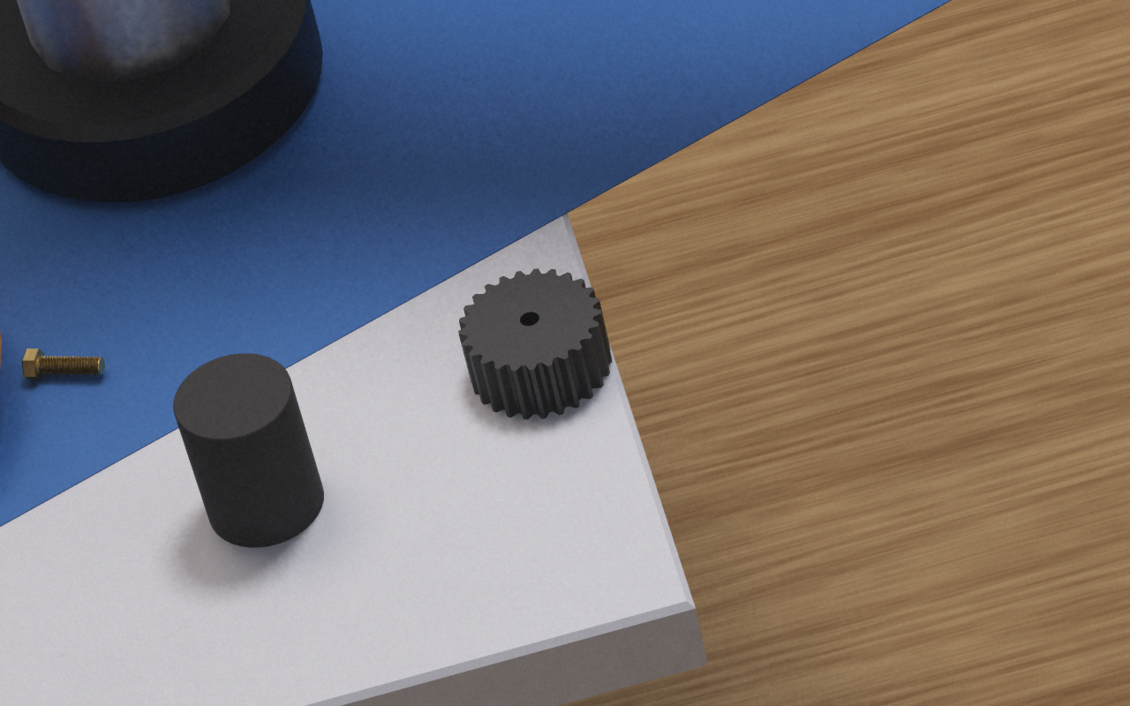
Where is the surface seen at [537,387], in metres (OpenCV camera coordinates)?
(-0.009, 0.011, 1.334)

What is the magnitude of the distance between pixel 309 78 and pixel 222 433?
0.205 m

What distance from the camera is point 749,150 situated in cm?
239.1

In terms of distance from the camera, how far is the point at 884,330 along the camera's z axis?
7.461 ft

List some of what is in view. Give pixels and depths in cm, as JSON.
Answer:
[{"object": "cylinder", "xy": [249, 449], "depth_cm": 129.4}]

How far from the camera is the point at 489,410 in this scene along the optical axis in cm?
135.0

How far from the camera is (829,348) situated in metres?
2.272

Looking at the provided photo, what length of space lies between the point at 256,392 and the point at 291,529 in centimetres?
4.8

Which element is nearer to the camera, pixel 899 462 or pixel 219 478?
pixel 219 478

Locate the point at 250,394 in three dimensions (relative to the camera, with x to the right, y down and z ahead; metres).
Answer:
(-0.095, 0.012, 1.303)

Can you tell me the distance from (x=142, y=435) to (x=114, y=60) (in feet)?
0.458

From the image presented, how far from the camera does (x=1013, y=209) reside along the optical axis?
2.323 meters

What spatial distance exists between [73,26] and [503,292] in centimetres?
18.1

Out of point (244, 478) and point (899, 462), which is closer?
point (244, 478)

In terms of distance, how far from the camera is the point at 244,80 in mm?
1431

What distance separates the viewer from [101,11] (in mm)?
1416

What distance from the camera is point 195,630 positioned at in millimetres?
1304

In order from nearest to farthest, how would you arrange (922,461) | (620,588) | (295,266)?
(620,588) → (295,266) → (922,461)
